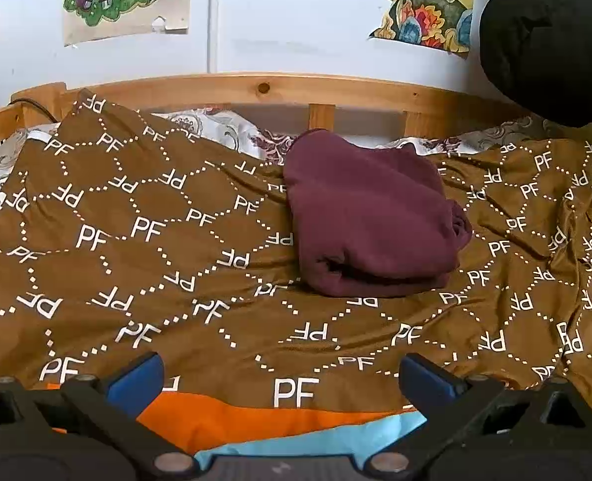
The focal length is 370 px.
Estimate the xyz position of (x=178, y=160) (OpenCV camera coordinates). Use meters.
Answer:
(-0.157, -0.110, 0.471)

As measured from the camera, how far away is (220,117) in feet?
1.992

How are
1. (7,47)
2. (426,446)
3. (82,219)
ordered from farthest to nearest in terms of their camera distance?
(7,47) > (82,219) > (426,446)

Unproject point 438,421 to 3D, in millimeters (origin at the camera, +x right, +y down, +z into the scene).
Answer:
(32, 40, 71)

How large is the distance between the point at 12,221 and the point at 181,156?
9.65 inches

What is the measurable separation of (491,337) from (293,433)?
9.23 inches

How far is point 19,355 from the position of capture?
0.666 ft

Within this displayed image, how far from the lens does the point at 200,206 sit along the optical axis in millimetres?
447

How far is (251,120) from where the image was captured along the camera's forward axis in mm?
651

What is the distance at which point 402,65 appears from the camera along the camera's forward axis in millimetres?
684

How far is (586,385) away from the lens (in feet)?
0.875

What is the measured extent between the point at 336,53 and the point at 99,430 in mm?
734

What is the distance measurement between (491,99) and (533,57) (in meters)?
0.278

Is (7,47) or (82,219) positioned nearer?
(82,219)

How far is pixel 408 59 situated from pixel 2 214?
0.749 meters

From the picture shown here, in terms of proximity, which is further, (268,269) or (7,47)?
(7,47)

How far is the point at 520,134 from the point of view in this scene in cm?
57.9

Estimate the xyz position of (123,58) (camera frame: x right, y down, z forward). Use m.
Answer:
(-0.329, -0.362, 0.597)

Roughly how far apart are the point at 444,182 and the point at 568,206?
201mm

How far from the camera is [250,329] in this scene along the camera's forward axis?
329 millimetres

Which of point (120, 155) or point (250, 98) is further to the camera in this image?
point (250, 98)

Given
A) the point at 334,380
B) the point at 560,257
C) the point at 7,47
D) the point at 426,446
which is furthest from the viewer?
the point at 7,47

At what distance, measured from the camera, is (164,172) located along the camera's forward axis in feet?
1.489
